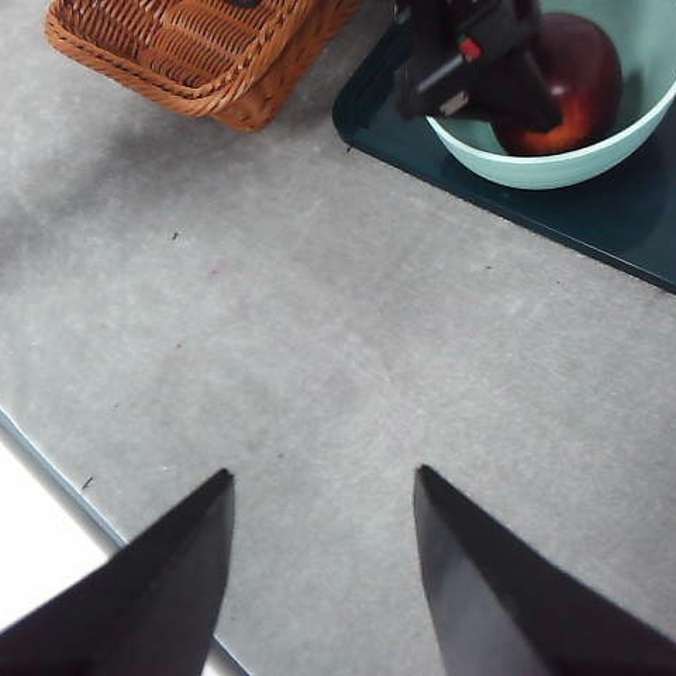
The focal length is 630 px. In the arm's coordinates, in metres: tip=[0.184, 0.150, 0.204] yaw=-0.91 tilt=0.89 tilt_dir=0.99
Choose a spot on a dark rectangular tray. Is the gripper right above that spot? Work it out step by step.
Dark rectangular tray: pixel (668, 217)
Going straight down, the gripper lands at: (476, 577)
Gap right in the image ≈ 0.107 m
Gap up in the image ≈ 0.155 m
Image right, in the arm's axes = (cos(yaw), sin(yaw)) = (cos(-0.91), sin(-0.91)) = (0.614, -0.790)
Image up, in the arm's axes = (-sin(yaw), cos(yaw)) = (0.790, 0.614)
Move = gap right × image right + gap up × image up = 0.107 × (0.614, -0.790) + 0.155 × (0.790, 0.614) = (0.188, 0.011) m
New position = tip + move = (0.184, 0.150) + (0.188, 0.011) = (0.372, 0.161) m
Length of the move = √(0.188² + 0.011²) = 0.188 m
Lined up (within 0.02 m)? 0.188 ≥ 0.02, so no
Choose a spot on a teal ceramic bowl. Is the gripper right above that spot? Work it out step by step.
Teal ceramic bowl: pixel (652, 34)
Going straight down, the gripper lands at: (476, 577)
Gap right in the image ≈ 0.112 m
Gap up in the image ≈ 0.227 m
Image right, in the arm's axes = (cos(yaw), sin(yaw)) = (cos(-0.91), sin(-0.91)) = (0.614, -0.790)
Image up, in the arm's axes = (-sin(yaw), cos(yaw)) = (0.790, 0.614)
Move = gap right × image right + gap up × image up = 0.112 × (0.614, -0.790) + 0.227 × (0.790, 0.614) = (0.248, 0.051) m
New position = tip + move = (0.184, 0.150) + (0.248, 0.051) = (0.432, 0.201) m
Length of the move = √(0.248² + 0.051²) = 0.253 m
Lined up (within 0.02 m)? 0.253 ≥ 0.02, so no
